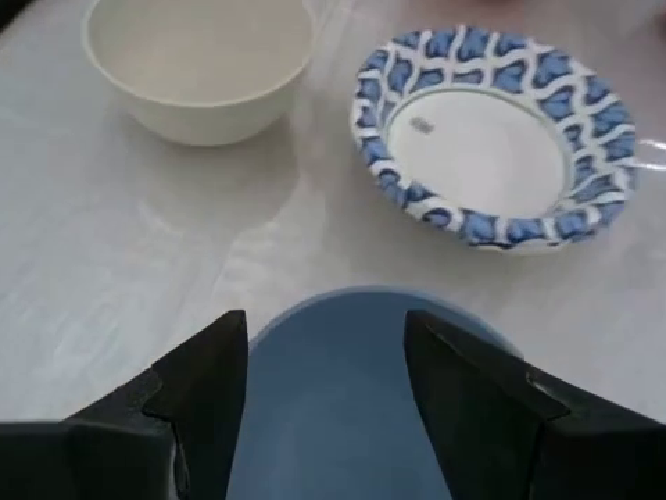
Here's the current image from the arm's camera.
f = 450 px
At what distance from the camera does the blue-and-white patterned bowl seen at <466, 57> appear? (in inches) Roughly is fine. approximately 13 inches
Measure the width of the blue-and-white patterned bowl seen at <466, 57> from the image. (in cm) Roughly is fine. approximately 18 centimetres
